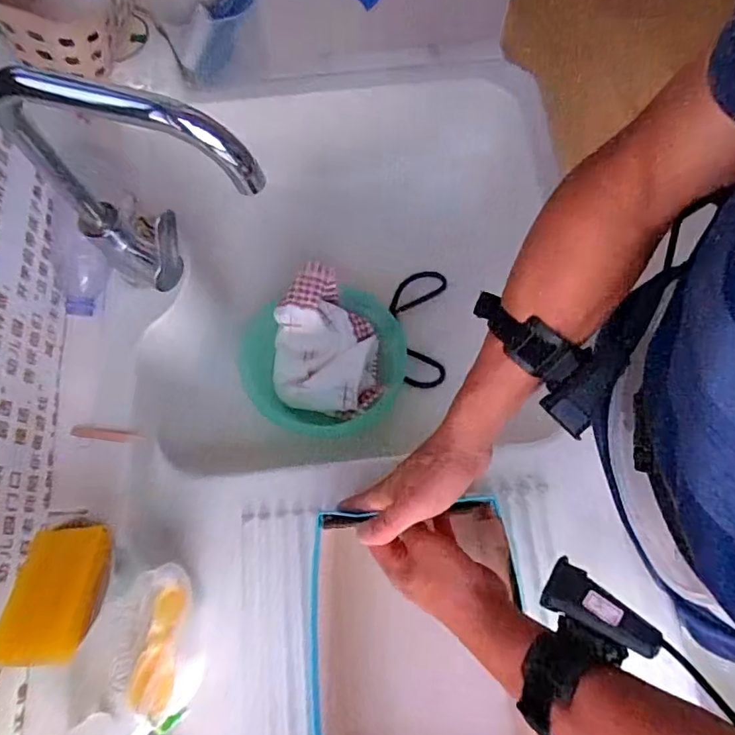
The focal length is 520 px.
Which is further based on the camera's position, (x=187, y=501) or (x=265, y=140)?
(x=265, y=140)

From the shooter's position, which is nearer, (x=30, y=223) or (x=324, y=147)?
(x=30, y=223)

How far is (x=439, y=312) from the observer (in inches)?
31.43

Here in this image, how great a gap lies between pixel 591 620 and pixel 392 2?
2.383ft

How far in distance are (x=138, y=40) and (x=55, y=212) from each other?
0.249m

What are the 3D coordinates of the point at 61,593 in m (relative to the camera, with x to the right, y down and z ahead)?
(-0.253, 0.187, 0.443)

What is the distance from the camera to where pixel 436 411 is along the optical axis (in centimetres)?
74.9

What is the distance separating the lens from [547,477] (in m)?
0.570

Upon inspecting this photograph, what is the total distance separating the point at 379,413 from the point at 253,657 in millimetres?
325

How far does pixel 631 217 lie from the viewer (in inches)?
13.34

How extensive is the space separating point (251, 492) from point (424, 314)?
36.2 centimetres

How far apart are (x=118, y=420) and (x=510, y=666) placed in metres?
0.470

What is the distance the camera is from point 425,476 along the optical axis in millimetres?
430

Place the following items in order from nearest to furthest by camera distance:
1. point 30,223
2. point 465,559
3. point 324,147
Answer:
point 465,559 → point 30,223 → point 324,147

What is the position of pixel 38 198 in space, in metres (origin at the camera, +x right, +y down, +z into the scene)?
(-0.372, -0.191, 0.579)

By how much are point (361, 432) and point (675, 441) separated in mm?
455

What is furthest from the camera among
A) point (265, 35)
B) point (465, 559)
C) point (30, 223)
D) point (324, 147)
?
point (324, 147)

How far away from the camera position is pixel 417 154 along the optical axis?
2.518ft

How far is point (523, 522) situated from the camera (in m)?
0.565

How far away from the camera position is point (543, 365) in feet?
1.302

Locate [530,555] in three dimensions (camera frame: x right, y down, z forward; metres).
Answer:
(0.167, 0.191, 0.548)

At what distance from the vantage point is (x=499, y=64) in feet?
2.314

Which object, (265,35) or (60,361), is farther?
(265,35)
